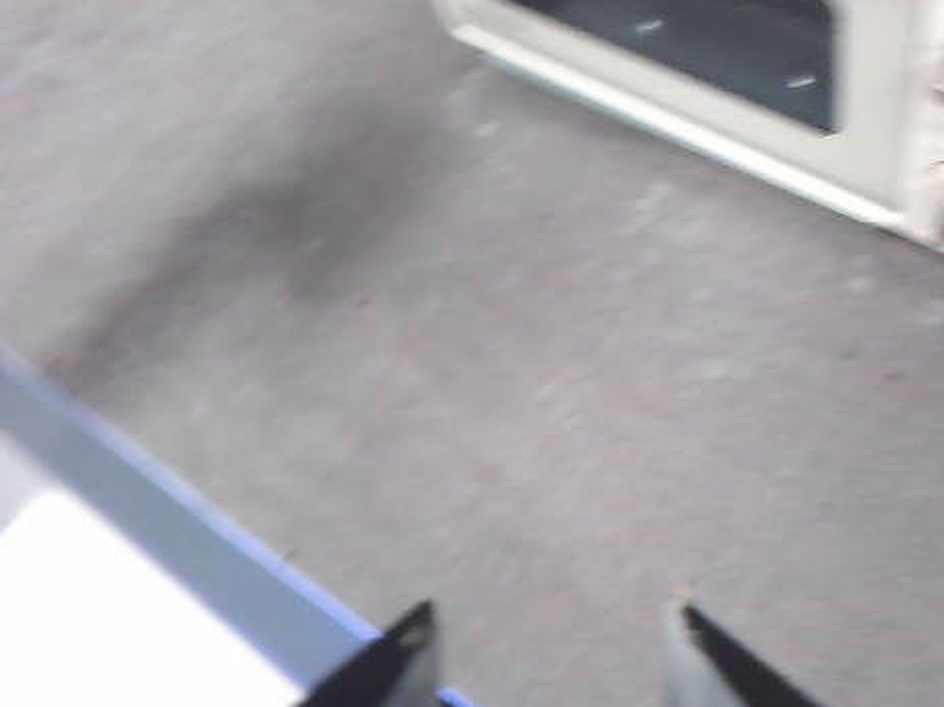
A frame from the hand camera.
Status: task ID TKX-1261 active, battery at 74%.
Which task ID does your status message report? The task ID is TKX-1261.
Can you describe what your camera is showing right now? The slightly blurry view shows a grey-brown surface with a dark panel in an off-white frame at the top right, a white object with a blue edge at the lower left, and two gripper fingertips at the bottom.
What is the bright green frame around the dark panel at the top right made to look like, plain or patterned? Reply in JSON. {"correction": "The frame around the dark panel is off-white, not bright green.", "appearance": "plain"}
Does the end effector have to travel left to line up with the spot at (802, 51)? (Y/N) N
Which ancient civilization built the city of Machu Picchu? Machu Picchu was built by the Inca.
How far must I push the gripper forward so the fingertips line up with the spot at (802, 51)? The spot at (802, 51) lies ahead of the gripper tips, along the gripper axis, by 31.7 centimetres.
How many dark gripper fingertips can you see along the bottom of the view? There are two gripper fingertips in view.
